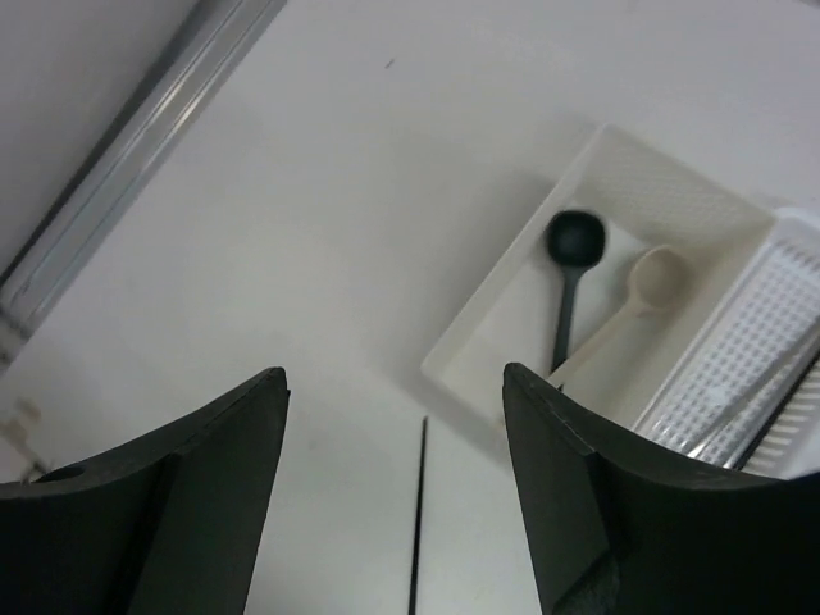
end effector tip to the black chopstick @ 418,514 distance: 270 mm.
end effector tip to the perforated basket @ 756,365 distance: 335 mm.
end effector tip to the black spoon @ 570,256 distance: 263 mm.
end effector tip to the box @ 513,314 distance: 263 mm.
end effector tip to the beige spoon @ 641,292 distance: 299 mm.
